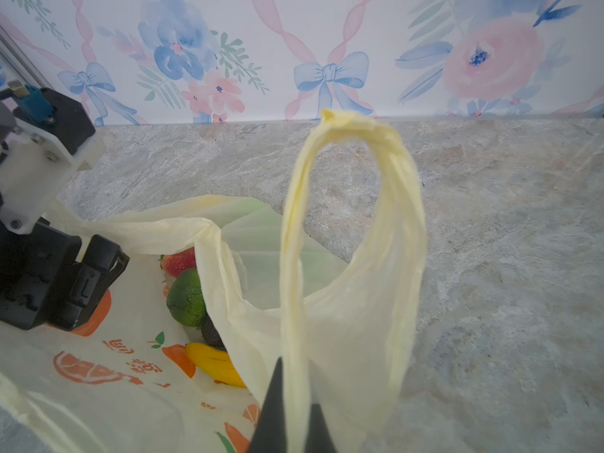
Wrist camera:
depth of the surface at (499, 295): 313 millimetres
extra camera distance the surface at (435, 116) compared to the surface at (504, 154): 79 millimetres
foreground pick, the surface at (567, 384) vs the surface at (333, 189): the surface at (567, 384)
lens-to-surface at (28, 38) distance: 523 millimetres
